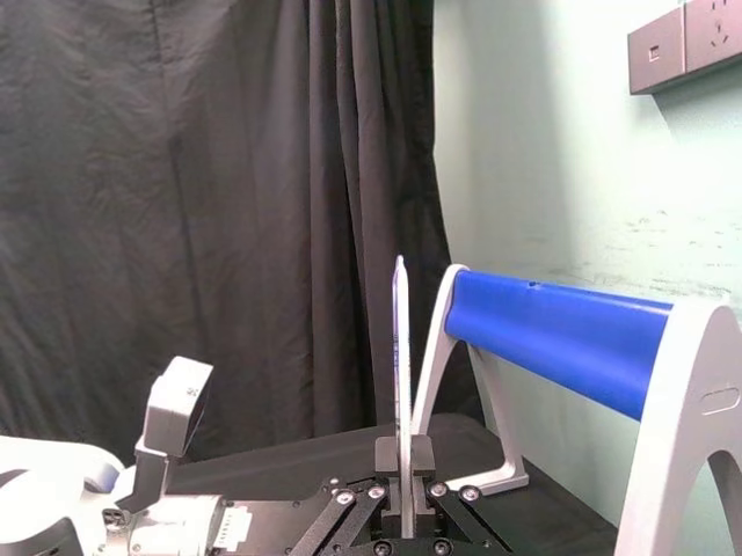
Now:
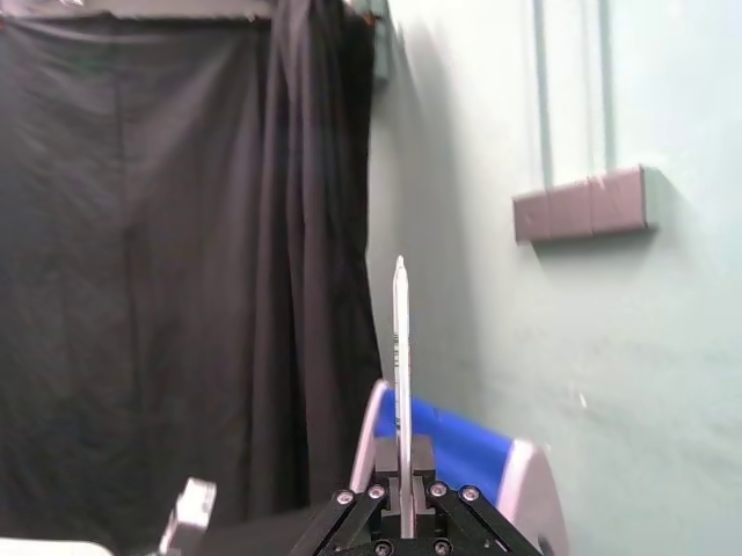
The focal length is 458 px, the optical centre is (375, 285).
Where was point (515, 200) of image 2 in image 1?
[631, 34]
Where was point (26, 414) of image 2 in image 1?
[96, 334]
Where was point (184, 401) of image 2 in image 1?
[244, 321]
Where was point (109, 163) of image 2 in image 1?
[148, 67]
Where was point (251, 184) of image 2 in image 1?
[298, 77]
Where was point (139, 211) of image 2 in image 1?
[183, 118]
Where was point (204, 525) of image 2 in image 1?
[186, 411]
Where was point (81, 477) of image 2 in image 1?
hidden
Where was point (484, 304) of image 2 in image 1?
[581, 190]
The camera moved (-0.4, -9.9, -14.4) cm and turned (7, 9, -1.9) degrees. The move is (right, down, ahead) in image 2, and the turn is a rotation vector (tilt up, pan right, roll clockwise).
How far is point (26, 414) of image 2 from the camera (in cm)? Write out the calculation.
Match in image 1: (96, 334)
Lens distortion: small
With the camera's turn undone = (96, 334) rotated by (-7, -9, 1.9) degrees = (-25, 389)
Disparity in x = -25 - 26 = -51 px
Pixels from centre = -25 - 375 = -400 px
Depth = (focal length * move right - pixels from centre * move ahead) / disparity = (458 * (-0.4) - (-400) * (-14.4)) / (-51) = (-183.2 - 5760) / (-51) = -5943.2 / (-51) = 116.5 cm
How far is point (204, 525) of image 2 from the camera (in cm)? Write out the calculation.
Match in image 1: (186, 411)
Lens distortion: small
With the camera's turn undone = (186, 411) rotated by (-7, -9, 1.9) degrees = (78, 479)
Disparity in x = 78 - 204 = -126 px
Pixels from centre = 78 - 375 = -297 px
Depth = (focal length * move right - pixels from centre * move ahead) / disparity = (458 * (-0.4) - (-297) * (-14.4)) / (-126) = (-183.2 - 4276.8) / (-126) = -4460 / (-126) = 35.4 cm
